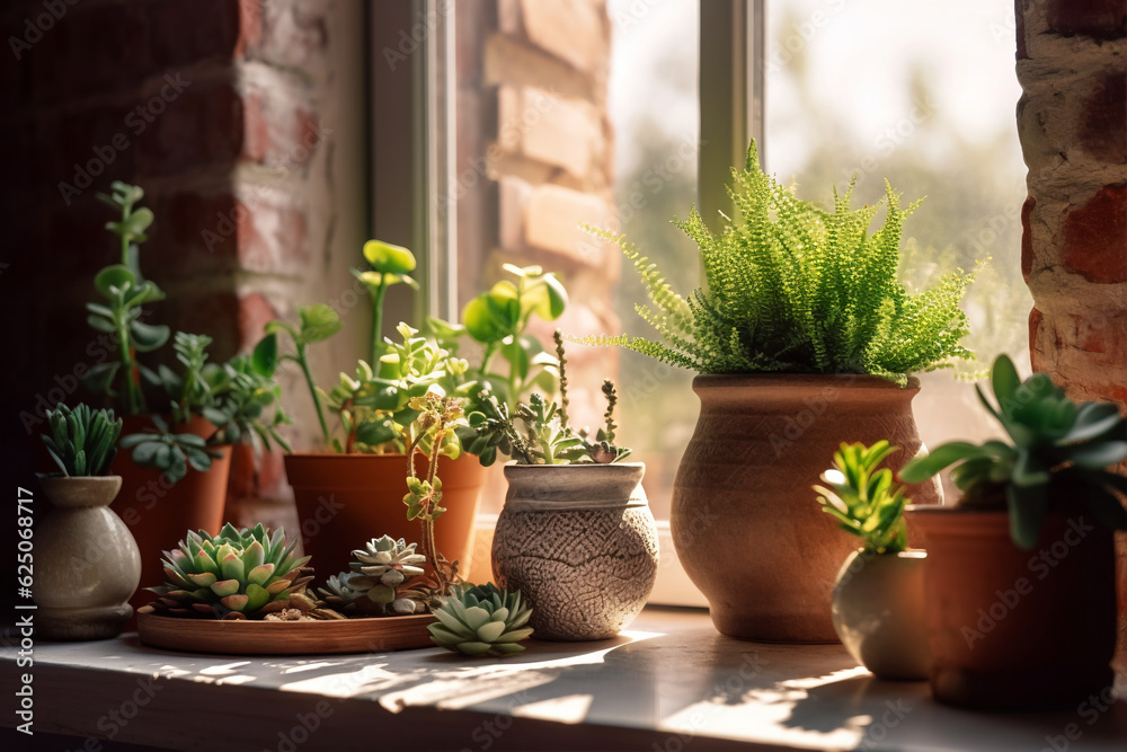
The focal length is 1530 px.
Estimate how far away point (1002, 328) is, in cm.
124.8
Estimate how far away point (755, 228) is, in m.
1.151
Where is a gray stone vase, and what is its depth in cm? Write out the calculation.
Position in the image: (576, 546)
Edge pixels: (562, 465), (594, 638)
Size in pixels = sqrt((594 - 562)^2 + (638 - 465)^2) = 176 px
Actual size ≈ 13.3 cm
Distance = focal length * actual size / size in pixels = 1530 * 13.3 / 176 = 115.6 cm
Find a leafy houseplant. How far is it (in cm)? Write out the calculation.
Position in the image: (788, 386)
Edge pixels: (751, 636), (835, 193)
Size in pixels = sqrt((835 - 751)^2 + (636 - 193)^2) = 451 px
Actual size ≈ 33.6 cm
Distance = focal length * actual size / size in pixels = 1530 * 33.6 / 451 = 114.0 cm
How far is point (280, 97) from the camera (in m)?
1.444
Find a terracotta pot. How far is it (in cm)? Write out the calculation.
Position in the image: (774, 496)
Edge pixels: (725, 634), (824, 377)
Size in pixels = sqrt((824 - 725)^2 + (634 - 377)^2) = 275 px
Actual size ≈ 20.4 cm
Distance = focal length * actual size / size in pixels = 1530 * 20.4 / 275 = 113.5 cm
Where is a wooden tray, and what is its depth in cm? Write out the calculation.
Position in the image: (284, 636)
Edge pixels: (138, 631), (428, 636)
Size in pixels = sqrt((428 - 138)^2 + (636 - 631)^2) = 290 px
Actual size ≈ 21.2 cm
Distance = focal length * actual size / size in pixels = 1530 * 21.2 / 290 = 111.8 cm
